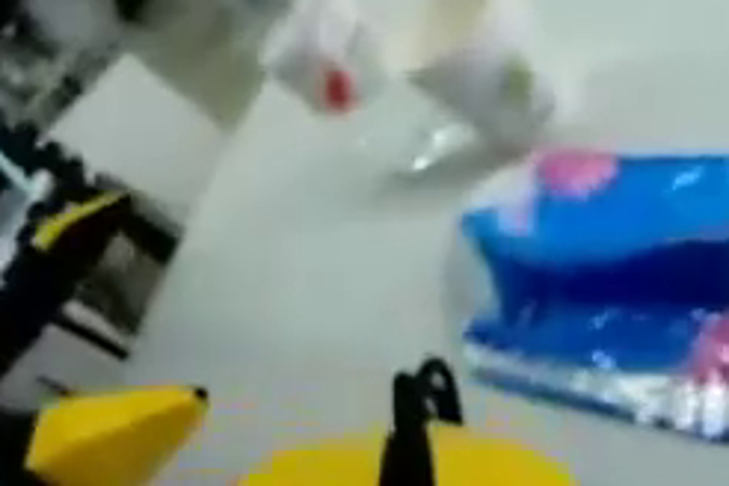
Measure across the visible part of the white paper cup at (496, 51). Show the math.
Real span ≈ 5.9 cm
Edge pixels: (454, 111), (528, 7)
Apparent span = √((528 - 454)² + (111 - 7)²) = 128 px
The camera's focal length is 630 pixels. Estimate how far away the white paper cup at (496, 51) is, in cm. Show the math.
Depth = focal length · real span / apparent span = 630 · 5.9 / 128 = 29.0 cm
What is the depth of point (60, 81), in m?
5.369
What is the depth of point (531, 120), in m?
0.297
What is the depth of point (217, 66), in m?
4.038
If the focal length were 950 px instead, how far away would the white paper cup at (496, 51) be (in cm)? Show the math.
Depth = focal length · real span / apparent span = 950 · 5.9 / 128 = 43.8 cm
